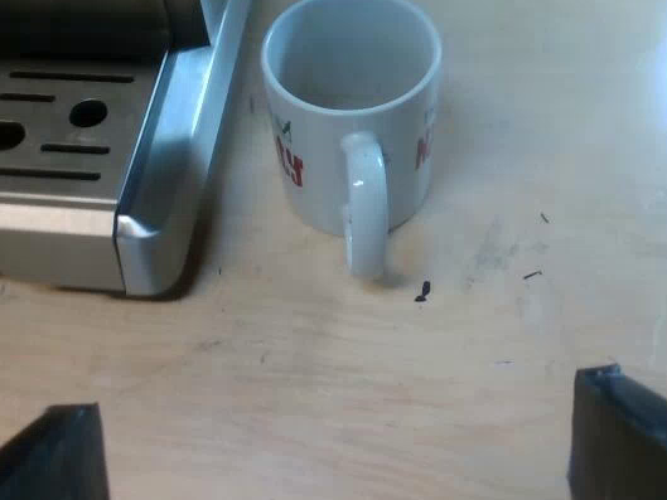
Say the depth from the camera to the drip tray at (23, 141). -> 14.8 in
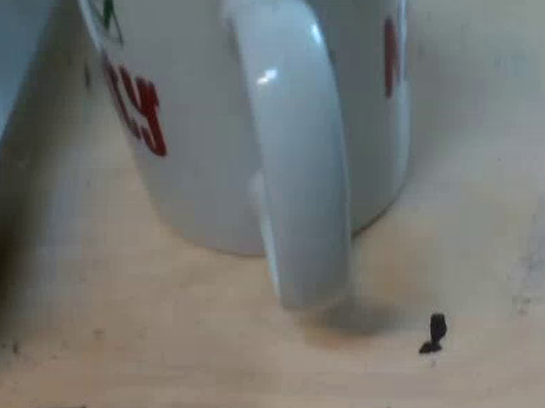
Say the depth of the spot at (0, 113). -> 9.8 in
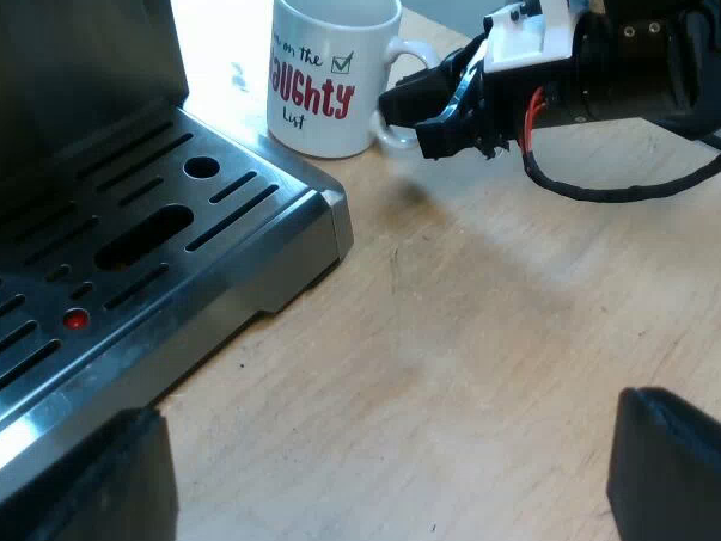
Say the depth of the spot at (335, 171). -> 19.5 in
